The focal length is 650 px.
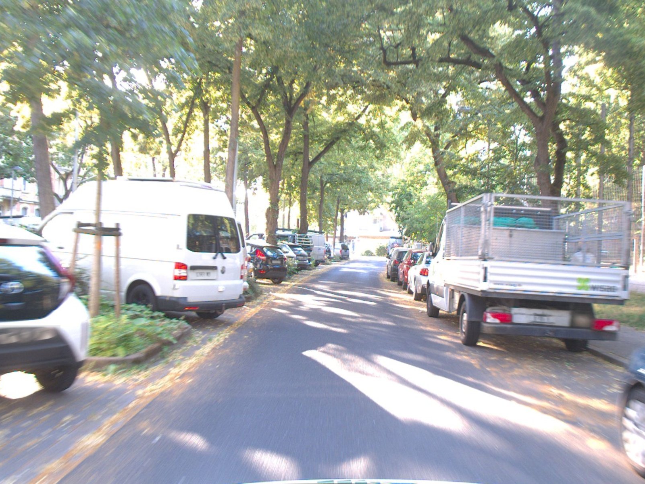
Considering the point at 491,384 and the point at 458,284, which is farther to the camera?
the point at 458,284

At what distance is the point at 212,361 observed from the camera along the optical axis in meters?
8.27

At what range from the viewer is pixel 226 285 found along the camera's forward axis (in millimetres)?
11785

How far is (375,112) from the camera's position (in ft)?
110

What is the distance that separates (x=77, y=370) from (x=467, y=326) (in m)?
6.23

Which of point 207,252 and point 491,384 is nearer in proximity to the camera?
point 491,384

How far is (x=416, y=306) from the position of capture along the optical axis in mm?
16988

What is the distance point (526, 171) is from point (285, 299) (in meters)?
10.6

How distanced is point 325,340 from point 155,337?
9.58ft

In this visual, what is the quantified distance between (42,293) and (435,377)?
4374 millimetres

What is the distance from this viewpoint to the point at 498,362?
29.4ft

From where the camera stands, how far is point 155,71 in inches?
388

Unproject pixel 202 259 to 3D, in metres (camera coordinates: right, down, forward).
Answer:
(-2.07, 0.29, 11.26)

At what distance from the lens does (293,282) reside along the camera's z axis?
26.4m

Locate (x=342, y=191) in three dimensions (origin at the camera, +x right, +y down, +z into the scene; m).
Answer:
(1.87, -4.42, 60.07)

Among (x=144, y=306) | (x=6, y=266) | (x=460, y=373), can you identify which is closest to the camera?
(x=6, y=266)

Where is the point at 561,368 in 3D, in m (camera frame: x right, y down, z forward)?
(3.25, 1.63, 8.81)

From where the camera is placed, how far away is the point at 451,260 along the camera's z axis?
11812mm

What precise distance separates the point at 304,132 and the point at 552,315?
3019cm

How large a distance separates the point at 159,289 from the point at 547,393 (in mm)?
6657

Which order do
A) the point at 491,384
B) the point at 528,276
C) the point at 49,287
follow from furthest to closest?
1. the point at 528,276
2. the point at 491,384
3. the point at 49,287

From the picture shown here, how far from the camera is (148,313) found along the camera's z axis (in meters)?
10.7

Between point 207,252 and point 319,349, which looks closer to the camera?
point 319,349
